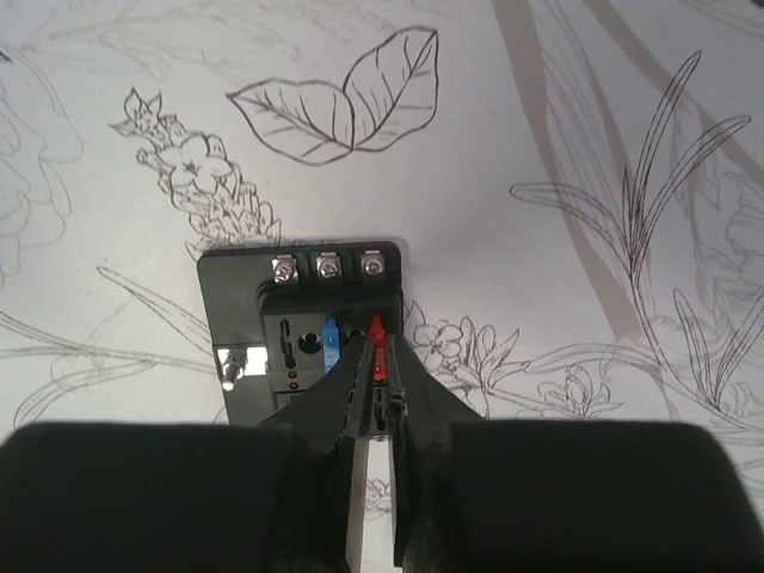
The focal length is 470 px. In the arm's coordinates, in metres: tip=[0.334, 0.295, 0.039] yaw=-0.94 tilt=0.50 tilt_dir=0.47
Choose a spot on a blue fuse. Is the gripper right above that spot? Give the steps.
Blue fuse: at (330, 334)
Going straight down, the gripper lands at: (366, 330)
Error right in the picture ≈ -0.013 m
Error up in the picture ≈ -0.001 m
Picture right, in the arm's axes = (cos(yaw), sin(yaw)) = (cos(-0.94), sin(-0.94)) = (0.590, -0.808)
Picture up, in the arm's axes = (-sin(yaw), cos(yaw)) = (0.808, 0.590)
Move = error right * picture right + error up * picture up = -0.013 * (0.590, -0.808) + (-0.001) * (0.808, 0.590) = (-0.008, 0.010) m
New position = tip + move = (0.334, 0.295) + (-0.008, 0.010) = (0.326, 0.305) m
Length of the move = sqrt((-0.008)^2 + 0.010^2) = 0.013 m
Lined up (within 0.02 m)? 0.013 < 0.02, so yes
